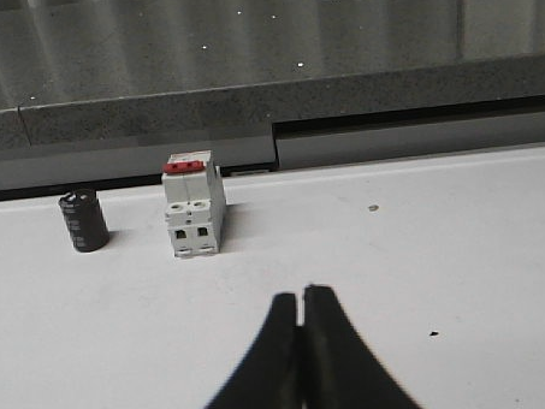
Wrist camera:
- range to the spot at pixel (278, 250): 47.3 centimeters
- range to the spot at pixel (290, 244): 47.9 centimeters
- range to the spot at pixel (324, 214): 51.2 centimeters
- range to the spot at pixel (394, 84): 53.2 centimeters
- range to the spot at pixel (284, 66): 57.5 centimeters
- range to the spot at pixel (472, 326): 37.1 centimeters
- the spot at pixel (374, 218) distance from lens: 49.6 centimeters
